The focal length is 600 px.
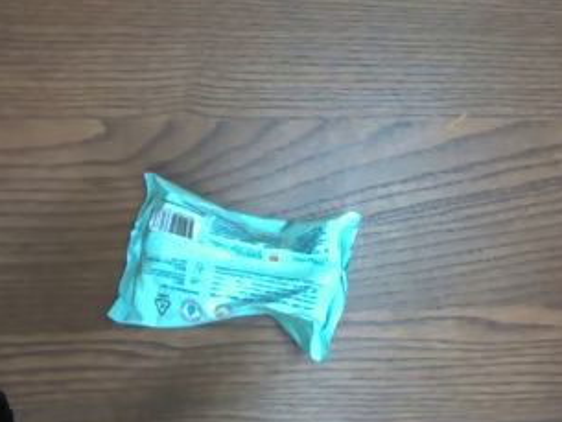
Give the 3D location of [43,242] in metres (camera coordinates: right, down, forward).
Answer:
(-0.135, 0.018, 0.351)

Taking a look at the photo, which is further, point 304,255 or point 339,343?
point 339,343

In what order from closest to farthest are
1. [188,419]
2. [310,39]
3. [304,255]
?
[304,255], [188,419], [310,39]

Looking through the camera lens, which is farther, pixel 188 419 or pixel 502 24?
pixel 502 24

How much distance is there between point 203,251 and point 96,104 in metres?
0.112

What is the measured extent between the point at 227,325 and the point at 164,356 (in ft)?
0.131

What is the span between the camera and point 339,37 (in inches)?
14.81

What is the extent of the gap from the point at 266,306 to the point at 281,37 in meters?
0.166

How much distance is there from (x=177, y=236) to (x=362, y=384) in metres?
0.142

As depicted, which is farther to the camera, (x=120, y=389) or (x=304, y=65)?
(x=304, y=65)

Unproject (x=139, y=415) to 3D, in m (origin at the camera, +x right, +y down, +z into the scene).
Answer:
(-0.081, 0.117, 0.348)

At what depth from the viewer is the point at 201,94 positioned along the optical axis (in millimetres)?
366

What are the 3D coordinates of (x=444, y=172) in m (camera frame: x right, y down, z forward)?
(0.105, -0.025, 0.375)

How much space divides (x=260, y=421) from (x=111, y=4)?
26.3 cm

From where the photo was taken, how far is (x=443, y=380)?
0.365 metres

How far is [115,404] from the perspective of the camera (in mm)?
348

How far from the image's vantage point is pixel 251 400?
354 mm

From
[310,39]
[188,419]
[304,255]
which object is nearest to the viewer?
[304,255]

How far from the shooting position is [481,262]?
37.3 centimetres

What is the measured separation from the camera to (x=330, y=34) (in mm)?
376

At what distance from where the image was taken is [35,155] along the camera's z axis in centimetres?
35.5

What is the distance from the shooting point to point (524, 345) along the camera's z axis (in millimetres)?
371

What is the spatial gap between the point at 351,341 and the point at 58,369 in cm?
16.9
